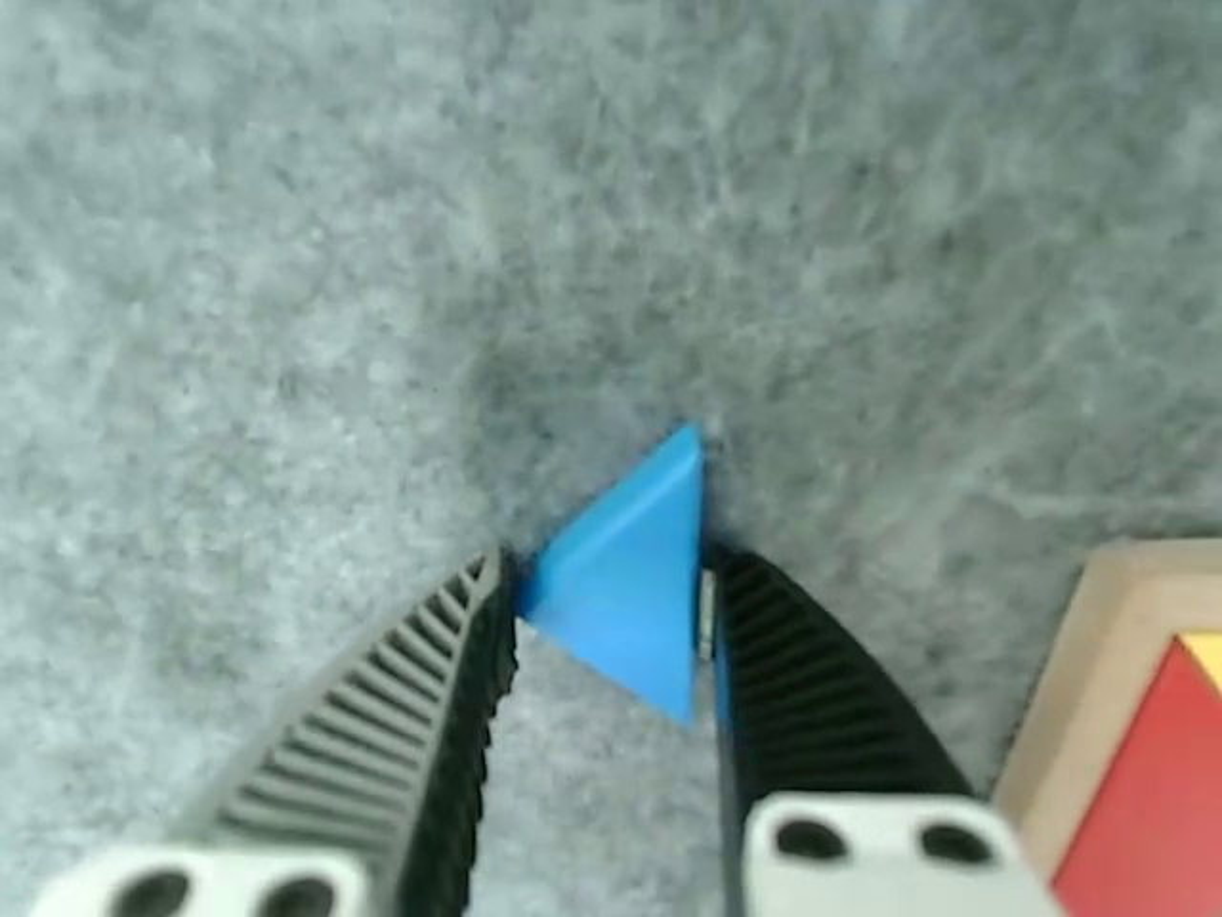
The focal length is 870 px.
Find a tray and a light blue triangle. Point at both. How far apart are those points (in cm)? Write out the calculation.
Tray: pixel (1079, 686), depth ≈ 12.2 cm
Light blue triangle: pixel (627, 574), depth ≈ 10.8 cm
Difference across the image ≈ 6.6 cm
Depth difference = 12.2 − 10.8 = 1.4 cm
Straight-line distance = √(difference across the image² + depth difference²) = √(6.6² + 1.4²) = 6.7 cm
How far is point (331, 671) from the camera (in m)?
0.096
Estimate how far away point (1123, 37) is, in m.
0.087
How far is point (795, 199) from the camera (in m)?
0.094
